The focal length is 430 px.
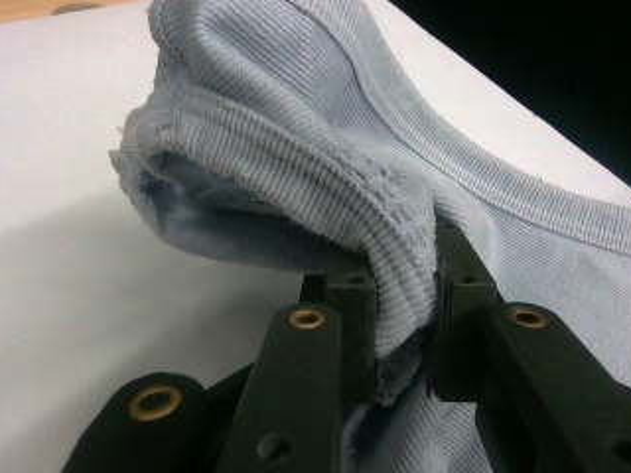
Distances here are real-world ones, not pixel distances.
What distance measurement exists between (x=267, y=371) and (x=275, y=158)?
45 mm

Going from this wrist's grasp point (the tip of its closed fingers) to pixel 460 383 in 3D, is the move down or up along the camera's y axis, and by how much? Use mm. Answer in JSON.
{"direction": "down", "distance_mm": 21}

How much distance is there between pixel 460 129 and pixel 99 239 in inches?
10.24

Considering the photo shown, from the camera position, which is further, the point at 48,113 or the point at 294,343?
the point at 48,113

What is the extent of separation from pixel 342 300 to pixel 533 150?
32.2 cm

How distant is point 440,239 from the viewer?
9.5cm

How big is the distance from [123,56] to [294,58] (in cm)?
22.5

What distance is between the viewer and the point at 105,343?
180 mm

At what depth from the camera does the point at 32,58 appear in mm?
257

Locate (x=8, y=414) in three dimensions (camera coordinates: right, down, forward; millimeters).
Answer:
(-108, 63, 160)

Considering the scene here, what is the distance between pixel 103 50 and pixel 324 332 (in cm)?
27.8

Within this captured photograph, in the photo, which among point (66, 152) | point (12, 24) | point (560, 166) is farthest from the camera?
point (560, 166)

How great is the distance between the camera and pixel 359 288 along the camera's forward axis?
7.9cm

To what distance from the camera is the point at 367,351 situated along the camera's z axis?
0.262ft

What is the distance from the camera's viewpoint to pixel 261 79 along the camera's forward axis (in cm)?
9.1

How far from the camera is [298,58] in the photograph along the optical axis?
9.9 cm

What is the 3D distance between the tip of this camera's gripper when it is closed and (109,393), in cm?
12.5

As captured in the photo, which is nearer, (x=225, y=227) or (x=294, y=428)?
(x=294, y=428)

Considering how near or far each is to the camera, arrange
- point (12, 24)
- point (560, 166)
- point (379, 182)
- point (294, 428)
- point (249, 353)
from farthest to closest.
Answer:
point (560, 166), point (12, 24), point (249, 353), point (379, 182), point (294, 428)

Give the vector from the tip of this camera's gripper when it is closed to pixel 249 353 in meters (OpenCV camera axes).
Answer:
(-0.048, 0.044, 0.080)

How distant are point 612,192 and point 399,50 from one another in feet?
0.716

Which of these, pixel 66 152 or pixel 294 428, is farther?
pixel 66 152

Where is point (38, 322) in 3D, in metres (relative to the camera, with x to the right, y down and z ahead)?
(-0.110, 0.034, 0.179)

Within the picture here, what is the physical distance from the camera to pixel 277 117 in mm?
91

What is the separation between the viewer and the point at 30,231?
0.199 meters

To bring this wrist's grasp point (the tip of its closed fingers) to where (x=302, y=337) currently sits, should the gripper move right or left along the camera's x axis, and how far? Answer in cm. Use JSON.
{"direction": "left", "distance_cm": 2.1}

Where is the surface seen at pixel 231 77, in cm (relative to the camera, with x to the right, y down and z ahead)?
(-1.7, -3.3, 9.0)
